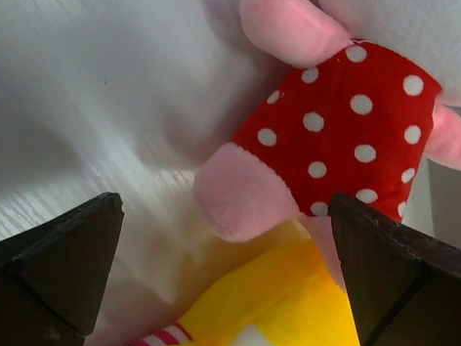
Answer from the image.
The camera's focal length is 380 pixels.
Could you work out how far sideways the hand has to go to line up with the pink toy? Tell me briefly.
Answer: Close to 7.4 cm to the right.
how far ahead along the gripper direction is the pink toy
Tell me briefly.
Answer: About 4.2 cm, forward only.
